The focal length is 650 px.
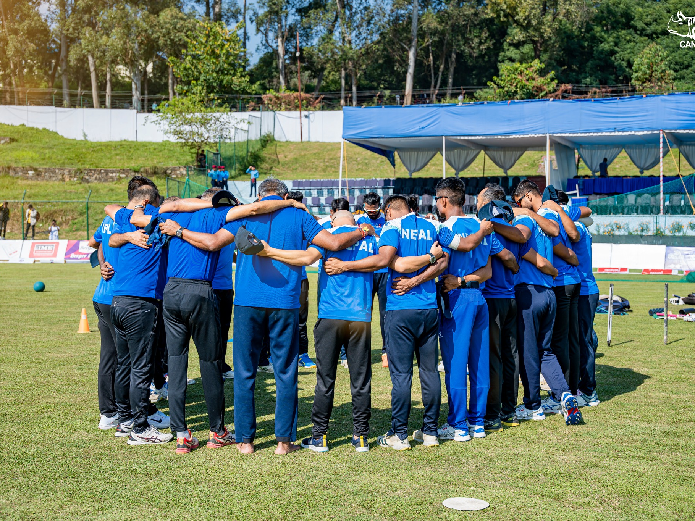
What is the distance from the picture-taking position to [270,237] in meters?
5.25

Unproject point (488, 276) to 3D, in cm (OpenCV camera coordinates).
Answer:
(125, 14, 575)

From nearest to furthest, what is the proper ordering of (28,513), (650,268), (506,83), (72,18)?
(28,513) < (650,268) < (506,83) < (72,18)

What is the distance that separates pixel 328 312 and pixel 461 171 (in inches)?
1406

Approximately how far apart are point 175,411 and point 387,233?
7.53 feet

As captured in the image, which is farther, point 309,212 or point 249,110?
point 249,110

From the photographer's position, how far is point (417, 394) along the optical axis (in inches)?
287

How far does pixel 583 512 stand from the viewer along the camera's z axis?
4093mm

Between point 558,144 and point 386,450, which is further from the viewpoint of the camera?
point 558,144

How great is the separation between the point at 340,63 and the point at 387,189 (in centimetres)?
2351

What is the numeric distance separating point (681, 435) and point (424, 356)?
235 centimetres

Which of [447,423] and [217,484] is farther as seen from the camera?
[447,423]

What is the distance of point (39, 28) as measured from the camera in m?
60.3

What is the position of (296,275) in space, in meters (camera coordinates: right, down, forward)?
(-0.41, 0.12, 5.27)

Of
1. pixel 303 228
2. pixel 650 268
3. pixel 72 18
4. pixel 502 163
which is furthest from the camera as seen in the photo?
pixel 72 18

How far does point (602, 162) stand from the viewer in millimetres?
34469

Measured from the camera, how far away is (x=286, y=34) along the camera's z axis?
194ft

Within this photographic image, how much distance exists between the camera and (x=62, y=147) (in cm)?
4795

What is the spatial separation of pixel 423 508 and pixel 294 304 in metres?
1.91

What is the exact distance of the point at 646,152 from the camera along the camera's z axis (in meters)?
35.9

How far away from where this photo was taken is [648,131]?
87.2 ft

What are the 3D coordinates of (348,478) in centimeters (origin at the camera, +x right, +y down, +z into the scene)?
(1, 157, 468)

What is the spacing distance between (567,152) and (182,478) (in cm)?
3156
